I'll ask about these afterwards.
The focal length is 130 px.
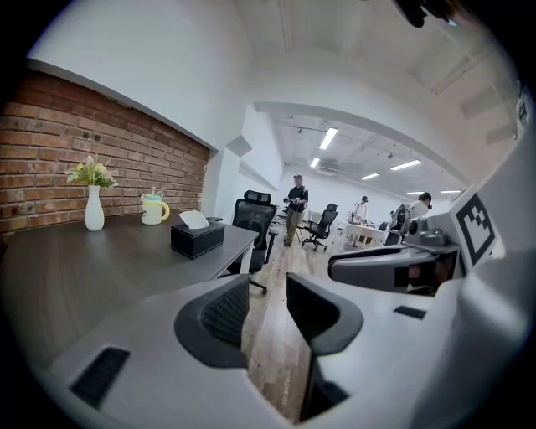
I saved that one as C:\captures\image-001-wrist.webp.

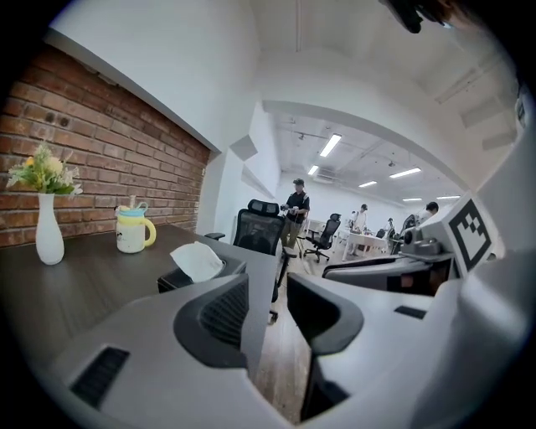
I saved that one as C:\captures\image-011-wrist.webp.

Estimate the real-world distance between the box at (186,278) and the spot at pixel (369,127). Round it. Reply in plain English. Roughly 6 feet.
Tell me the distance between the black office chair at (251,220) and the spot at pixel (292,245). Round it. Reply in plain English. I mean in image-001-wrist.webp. 6 feet
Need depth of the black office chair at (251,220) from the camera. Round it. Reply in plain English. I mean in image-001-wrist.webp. Somewhere near 5 feet.
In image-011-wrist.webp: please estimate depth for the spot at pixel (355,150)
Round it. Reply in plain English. Approximately 10 feet.
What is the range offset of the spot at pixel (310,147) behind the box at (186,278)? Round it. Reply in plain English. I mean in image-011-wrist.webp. About 11 feet.
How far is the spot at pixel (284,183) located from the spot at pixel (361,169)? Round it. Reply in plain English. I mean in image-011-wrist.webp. approx 10 feet
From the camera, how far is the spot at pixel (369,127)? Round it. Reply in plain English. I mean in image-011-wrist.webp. Around 3 feet.
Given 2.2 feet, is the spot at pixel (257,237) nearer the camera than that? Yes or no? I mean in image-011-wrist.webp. no
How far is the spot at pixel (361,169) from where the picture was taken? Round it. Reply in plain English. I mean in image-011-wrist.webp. Its depth is about 13 feet.
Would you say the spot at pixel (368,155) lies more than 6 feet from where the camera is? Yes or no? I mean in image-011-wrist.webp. yes
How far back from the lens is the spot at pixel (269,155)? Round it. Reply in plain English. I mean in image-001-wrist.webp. 11 feet.
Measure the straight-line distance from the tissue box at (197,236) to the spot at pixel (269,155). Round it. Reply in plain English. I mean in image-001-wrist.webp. Roughly 11 feet.
